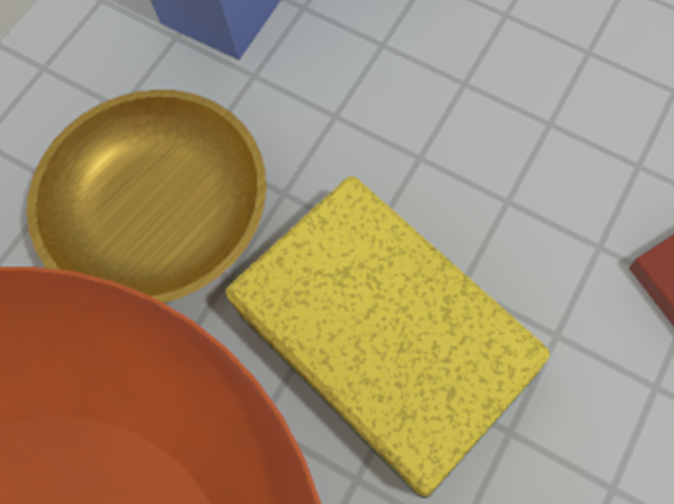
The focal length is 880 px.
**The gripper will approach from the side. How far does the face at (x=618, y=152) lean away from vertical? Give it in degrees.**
Around 90 degrees

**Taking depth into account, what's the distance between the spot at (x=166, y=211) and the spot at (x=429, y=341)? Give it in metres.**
Around 0.105 m

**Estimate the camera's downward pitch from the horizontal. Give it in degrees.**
Around 70 degrees

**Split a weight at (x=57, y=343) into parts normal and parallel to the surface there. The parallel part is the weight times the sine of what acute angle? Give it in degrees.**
Around 52 degrees

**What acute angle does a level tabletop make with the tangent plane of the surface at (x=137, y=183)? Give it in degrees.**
Around 0 degrees

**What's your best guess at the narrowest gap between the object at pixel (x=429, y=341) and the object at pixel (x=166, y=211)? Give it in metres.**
Around 0.007 m

